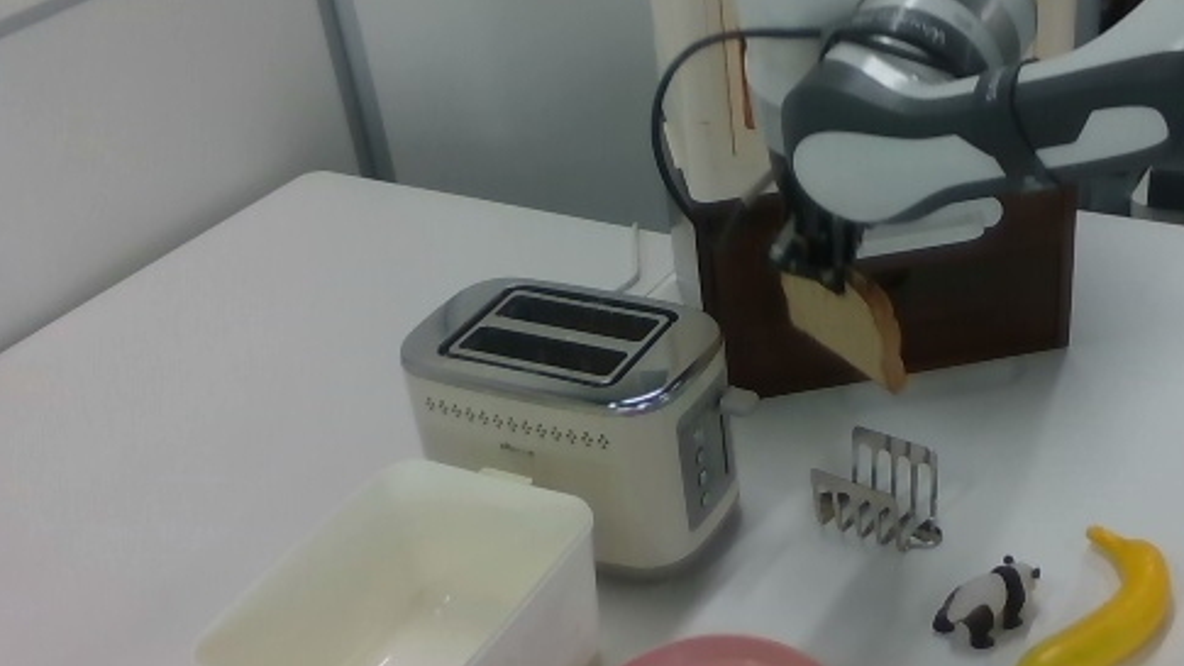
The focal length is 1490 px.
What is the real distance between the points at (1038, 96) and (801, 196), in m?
0.301
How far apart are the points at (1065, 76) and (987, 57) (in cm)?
10.9
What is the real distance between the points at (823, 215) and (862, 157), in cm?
25.0
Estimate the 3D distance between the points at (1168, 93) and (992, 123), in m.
0.089
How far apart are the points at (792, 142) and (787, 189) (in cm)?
19.2
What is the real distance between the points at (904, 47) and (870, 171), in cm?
7.0
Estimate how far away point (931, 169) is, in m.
0.777
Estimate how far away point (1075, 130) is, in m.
0.722
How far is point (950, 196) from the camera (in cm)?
79.4
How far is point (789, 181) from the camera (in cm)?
99.6
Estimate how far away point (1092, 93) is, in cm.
70.6
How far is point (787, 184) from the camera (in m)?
1.002
